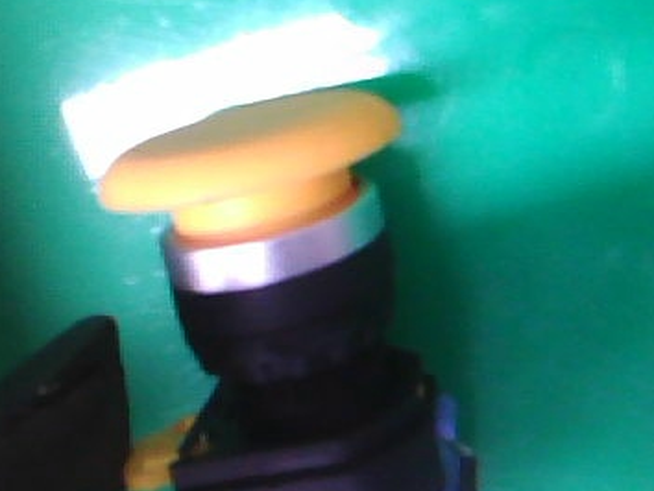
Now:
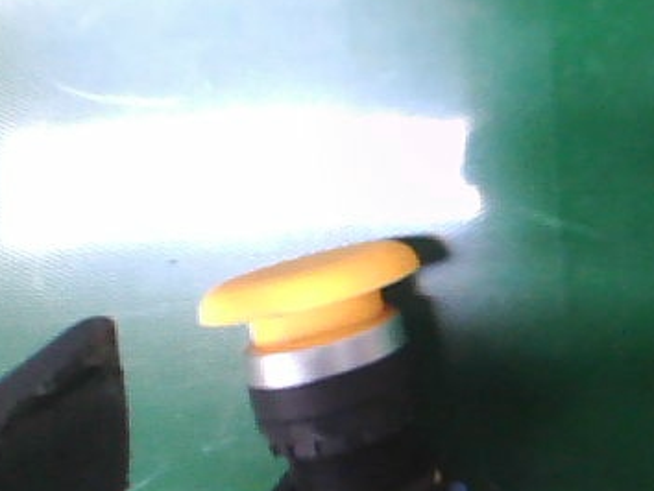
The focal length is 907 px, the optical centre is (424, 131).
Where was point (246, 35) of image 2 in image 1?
out of view
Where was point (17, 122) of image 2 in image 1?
out of view
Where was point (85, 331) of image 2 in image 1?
on the gripper
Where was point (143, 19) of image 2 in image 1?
out of view
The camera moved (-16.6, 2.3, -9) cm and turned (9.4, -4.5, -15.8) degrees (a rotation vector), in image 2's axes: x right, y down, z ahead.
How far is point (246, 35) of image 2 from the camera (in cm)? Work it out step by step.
Same point in image 1: out of view, so can't triangulate
Estimated depth ≈ 18.5 cm
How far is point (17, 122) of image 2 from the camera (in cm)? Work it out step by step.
Same point in image 1: out of view, so can't triangulate
Estimated depth ≈ 19.1 cm
